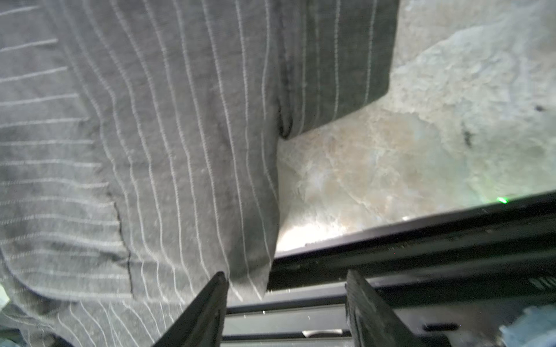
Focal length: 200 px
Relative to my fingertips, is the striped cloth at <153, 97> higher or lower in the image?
higher
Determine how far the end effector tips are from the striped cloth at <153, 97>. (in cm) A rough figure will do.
~9 centimetres
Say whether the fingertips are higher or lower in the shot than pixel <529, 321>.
higher
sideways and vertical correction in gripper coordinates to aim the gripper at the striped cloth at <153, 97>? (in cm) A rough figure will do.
left 5 centimetres, then up 8 centimetres
